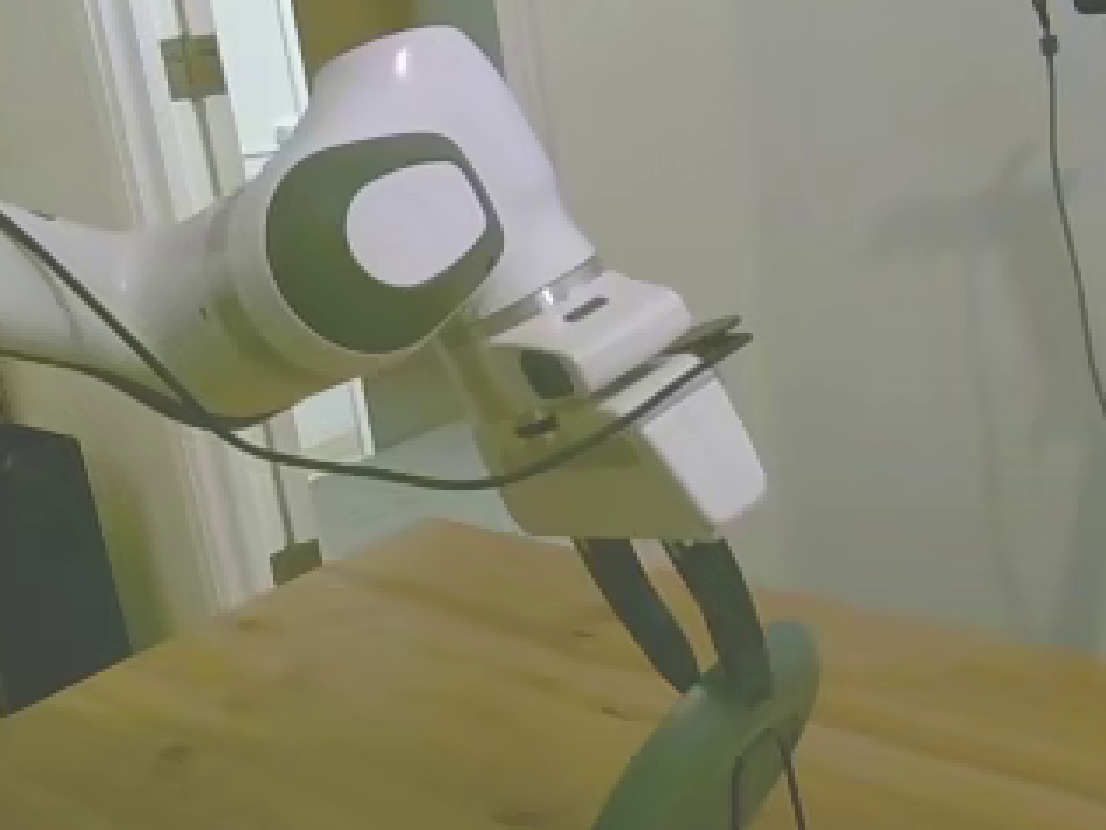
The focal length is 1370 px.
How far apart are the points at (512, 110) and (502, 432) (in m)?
0.17
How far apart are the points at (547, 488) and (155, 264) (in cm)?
21.6
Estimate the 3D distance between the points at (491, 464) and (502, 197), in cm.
17.9
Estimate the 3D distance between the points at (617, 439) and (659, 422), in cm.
4.1
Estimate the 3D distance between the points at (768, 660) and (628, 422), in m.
0.15
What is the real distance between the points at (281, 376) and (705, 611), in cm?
22.1
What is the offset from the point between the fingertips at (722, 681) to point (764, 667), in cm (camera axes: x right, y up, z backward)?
1.7, 1.6, 4.0
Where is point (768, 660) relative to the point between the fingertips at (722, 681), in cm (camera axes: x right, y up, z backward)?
1.9, 1.9, 3.9
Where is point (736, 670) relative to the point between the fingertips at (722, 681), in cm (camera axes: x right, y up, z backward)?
0.3, 1.6, 4.6
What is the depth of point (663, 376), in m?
0.58
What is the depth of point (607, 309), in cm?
60.3
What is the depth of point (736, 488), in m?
0.58
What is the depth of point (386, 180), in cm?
54.7
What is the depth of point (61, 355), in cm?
58.0
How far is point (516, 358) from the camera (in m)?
0.60
